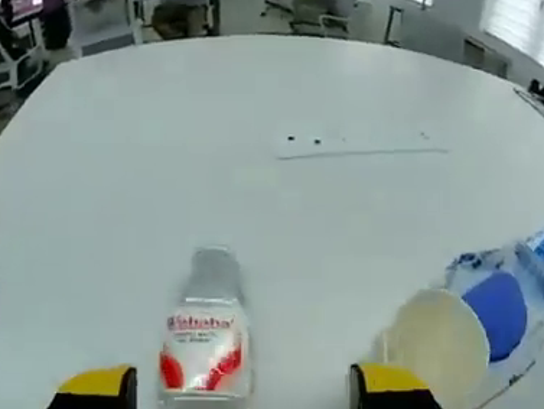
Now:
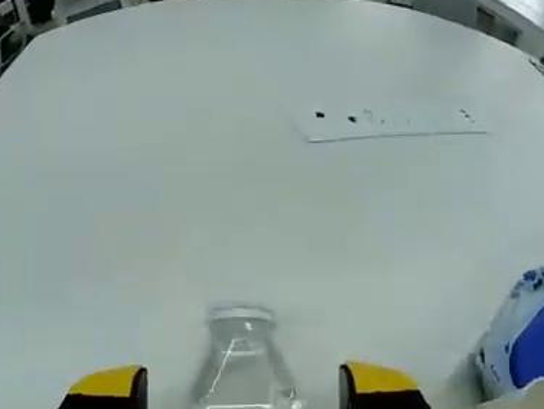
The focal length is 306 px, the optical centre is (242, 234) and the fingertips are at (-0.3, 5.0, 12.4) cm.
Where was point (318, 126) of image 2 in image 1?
[290, 146]
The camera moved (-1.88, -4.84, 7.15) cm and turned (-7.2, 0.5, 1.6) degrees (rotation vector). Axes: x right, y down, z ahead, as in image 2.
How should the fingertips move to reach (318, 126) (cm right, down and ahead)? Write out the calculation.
Match in image 1: (290, 146)
Lens distortion: too large to triangulate
Estimated depth ~ 26.8 cm
Right of the camera ~ 7.1 cm
Down from the camera ~ -10.1 cm
Offset = (right, down, depth) - fingertips = (7.1, -10.1, 26.8) - (-0.3, 5.0, 12.4) = (7.4, -15.1, 14.4) cm
Between the fingers? no
